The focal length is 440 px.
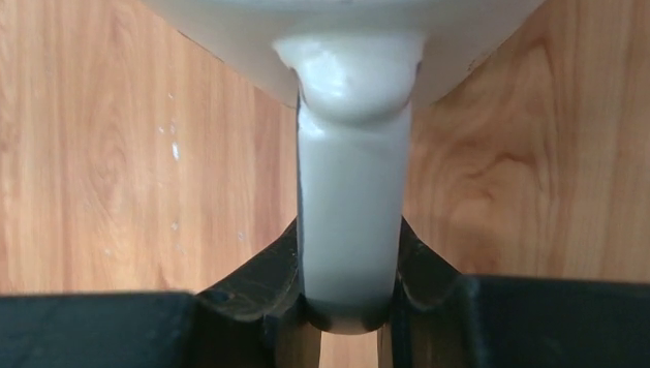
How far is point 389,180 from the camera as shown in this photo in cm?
6.4

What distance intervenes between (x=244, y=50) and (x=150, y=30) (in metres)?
0.18

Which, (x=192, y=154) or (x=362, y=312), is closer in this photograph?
(x=362, y=312)

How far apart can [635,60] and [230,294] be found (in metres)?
0.14

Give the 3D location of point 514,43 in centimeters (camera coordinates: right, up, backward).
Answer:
(6.6, 4.9, -14.8)

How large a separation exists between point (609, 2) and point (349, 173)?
0.13 meters

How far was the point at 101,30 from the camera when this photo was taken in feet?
0.76

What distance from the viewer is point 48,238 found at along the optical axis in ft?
0.91

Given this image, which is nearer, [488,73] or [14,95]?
[488,73]

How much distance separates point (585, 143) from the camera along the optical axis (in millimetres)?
143

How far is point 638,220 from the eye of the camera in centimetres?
14.0

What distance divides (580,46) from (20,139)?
0.30 m

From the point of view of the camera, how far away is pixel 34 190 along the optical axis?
0.28 metres

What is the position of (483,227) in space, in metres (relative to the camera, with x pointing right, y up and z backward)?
(0.046, -0.013, -0.126)

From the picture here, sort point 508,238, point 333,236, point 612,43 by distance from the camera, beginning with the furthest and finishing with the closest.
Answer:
point 612,43, point 508,238, point 333,236

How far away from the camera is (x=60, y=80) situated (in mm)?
252

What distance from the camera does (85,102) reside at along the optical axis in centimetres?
24.6

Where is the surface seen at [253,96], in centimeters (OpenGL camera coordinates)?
(-3.1, 3.9, -19.8)

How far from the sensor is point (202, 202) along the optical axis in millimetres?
220

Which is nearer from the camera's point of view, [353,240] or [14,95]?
[353,240]

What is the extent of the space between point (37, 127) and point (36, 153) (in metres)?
0.02

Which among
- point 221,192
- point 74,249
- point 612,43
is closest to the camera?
point 612,43
